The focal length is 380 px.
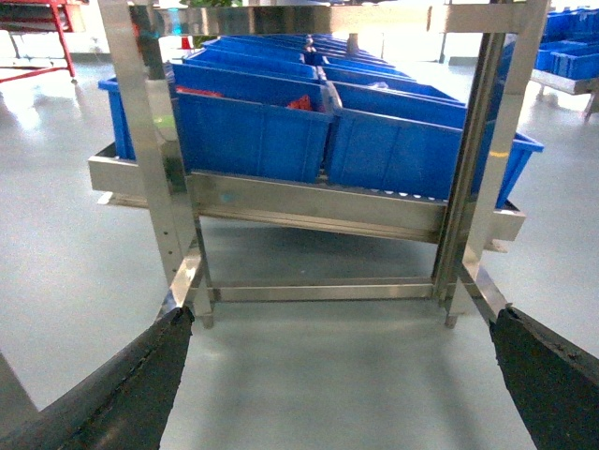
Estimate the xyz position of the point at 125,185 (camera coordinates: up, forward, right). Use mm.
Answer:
(104, 804, -386)

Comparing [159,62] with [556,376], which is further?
[159,62]

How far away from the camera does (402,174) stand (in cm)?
88.0

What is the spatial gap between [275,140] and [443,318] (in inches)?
23.03

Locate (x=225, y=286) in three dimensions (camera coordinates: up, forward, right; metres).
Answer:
(-0.128, 0.907, -0.195)

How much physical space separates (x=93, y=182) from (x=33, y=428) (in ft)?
2.816

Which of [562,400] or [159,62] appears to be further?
[159,62]

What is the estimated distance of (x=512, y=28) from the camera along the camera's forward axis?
0.554 metres

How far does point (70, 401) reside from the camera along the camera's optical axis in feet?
0.234

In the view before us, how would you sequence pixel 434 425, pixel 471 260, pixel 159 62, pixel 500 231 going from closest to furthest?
pixel 159 62 < pixel 434 425 < pixel 471 260 < pixel 500 231

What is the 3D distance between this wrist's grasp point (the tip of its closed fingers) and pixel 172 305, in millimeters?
588

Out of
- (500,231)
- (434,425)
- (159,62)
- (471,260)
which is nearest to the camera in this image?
(159,62)

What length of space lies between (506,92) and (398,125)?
9.25 inches

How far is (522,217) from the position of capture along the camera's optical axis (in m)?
0.866

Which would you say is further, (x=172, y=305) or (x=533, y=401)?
(x=172, y=305)

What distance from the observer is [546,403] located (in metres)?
0.079

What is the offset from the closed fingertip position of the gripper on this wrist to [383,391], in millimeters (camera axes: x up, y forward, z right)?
(-291, 645, 145)

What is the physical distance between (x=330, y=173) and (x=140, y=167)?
0.403 meters

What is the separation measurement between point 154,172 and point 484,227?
65.7 centimetres

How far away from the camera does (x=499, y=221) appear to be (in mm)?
877

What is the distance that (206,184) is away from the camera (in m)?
0.813

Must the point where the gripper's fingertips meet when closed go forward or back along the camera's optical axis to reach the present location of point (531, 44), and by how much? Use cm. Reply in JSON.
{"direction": "forward", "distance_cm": 47.4}

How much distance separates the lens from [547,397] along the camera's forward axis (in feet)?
0.258

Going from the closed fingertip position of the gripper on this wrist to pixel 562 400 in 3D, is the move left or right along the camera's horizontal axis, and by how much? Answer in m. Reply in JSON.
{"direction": "right", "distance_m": 0.042}

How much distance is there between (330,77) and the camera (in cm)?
142.1

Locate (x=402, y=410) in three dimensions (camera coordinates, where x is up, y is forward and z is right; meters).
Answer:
(-0.336, 0.713, 0.184)

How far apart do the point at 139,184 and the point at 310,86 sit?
545mm
